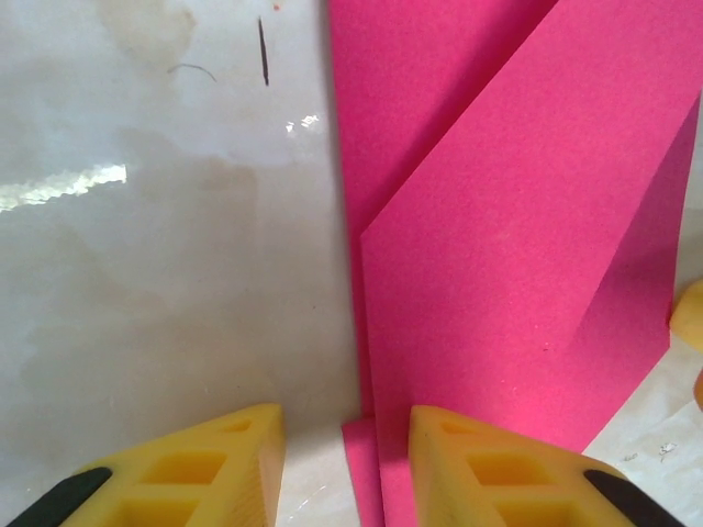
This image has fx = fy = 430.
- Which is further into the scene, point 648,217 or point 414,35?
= point 648,217
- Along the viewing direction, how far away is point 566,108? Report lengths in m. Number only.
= 0.091
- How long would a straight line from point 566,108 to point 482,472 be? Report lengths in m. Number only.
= 0.074
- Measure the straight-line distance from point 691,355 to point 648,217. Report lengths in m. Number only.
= 0.054
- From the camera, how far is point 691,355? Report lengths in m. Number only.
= 0.130
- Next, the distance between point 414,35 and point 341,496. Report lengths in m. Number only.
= 0.102
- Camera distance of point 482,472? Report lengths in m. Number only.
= 0.071
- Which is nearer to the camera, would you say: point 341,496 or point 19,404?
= point 19,404
